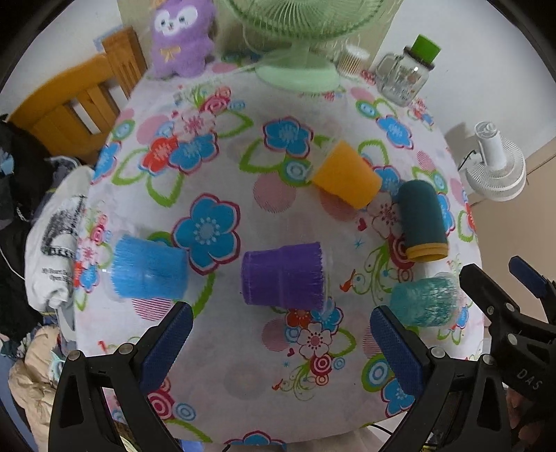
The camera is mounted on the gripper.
distance the teal glittery cup near [426, 303] to the flowered table near [243, 348] (meters): 0.212
deeper object, the blue cup near [148, 268] vs the orange cup near [346, 178]: orange cup
depth reading for the flowered table near [243, 348] (meters): 0.215
which farther the purple cup near [283, 273] or the dark teal cup near [420, 218]: dark teal cup
the teal glittery cup near [426, 303] depth (meters): 0.193
pixel [161, 115] observed depth (meters): 0.276
pixel [99, 221] depth from viewpoint (meters): 0.223
Distance (pixel [161, 115], the orange cup near [346, 178]) (meters): 0.316
